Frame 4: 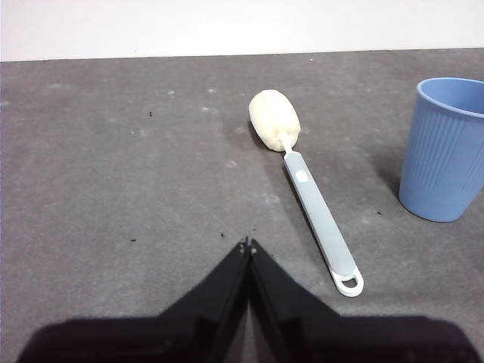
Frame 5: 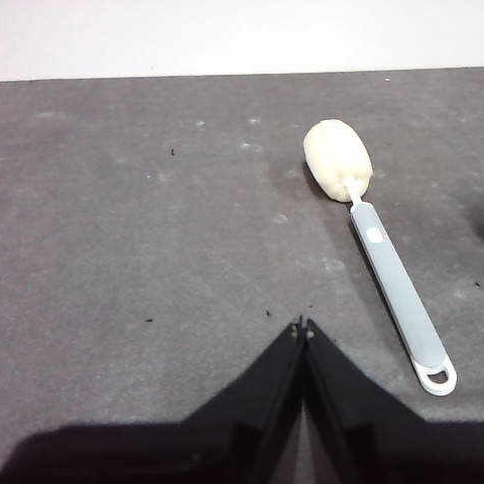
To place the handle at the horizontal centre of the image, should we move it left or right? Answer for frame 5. Left
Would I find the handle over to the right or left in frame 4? Right
